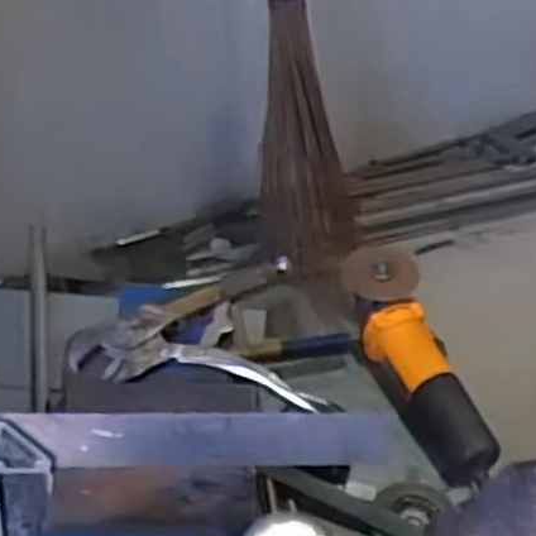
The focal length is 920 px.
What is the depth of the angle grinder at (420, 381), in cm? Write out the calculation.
Endpoints: (361, 248), (470, 487)
Physical size ≈ 29.1 cm
Apparent size = √((470 - 361)² + (487 - 248)²) = 263 px
Distance = focal length · physical size / apparent size = 920 · 29.1 / 263 = 101.8 cm
